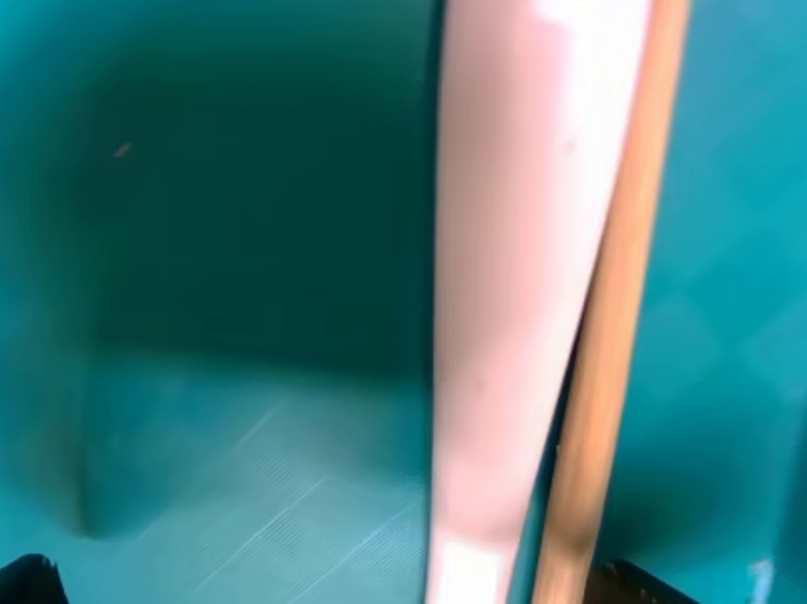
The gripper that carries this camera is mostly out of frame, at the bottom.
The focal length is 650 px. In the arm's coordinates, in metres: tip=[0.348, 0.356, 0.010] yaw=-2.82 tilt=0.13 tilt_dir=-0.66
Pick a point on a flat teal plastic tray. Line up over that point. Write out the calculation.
Flat teal plastic tray: pixel (227, 217)
Going straight down, the gripper lands at: (325, 545)
Offset right in the image ≈ -0.014 m
Offset up in the image ≈ 0.052 m
Image right, in the arm's axes = (cos(yaw), sin(yaw)) = (cos(-2.82), sin(-2.82)) = (-0.949, -0.316)
Image up, in the arm's axes = (-sin(yaw), cos(yaw)) = (0.316, -0.949)
Move = offset right × image right + offset up × image up = -0.014 × (-0.949, -0.316) + 0.052 × (0.316, -0.949) = (0.030, -0.045) m
Goal = tip + move = (0.348, 0.356) + (0.030, -0.045) = (0.378, 0.311) m
Length of the move = √(0.030² + (-0.045)²) = 0.054 m
Lined up before the move (within 0.02 m)? 0.054 ≥ 0.02, so no
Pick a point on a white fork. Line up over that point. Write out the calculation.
White fork: pixel (518, 297)
Going straight down, the gripper lands at: (325, 545)
Offset right in the image ≈ 0.024 m
Offset up in the image ≈ 0.045 m
Image right, in the arm's axes = (cos(yaw), sin(yaw)) = (cos(-2.82), sin(-2.82)) = (-0.949, -0.316)
Image up, in the arm's axes = (-sin(yaw), cos(yaw)) = (0.316, -0.949)
Move = offset right × image right + offset up × image up = 0.024 × (-0.949, -0.316) + 0.045 × (0.316, -0.949) = (-0.009, -0.050) m
Goal = tip + move = (0.348, 0.356) + (-0.009, -0.050) = (0.339, 0.306) m
Length of the move = √((-0.009)² + (-0.050)²) = 0.051 m
Lined up before the move (within 0.02 m)? 0.051 ≥ 0.02, so no
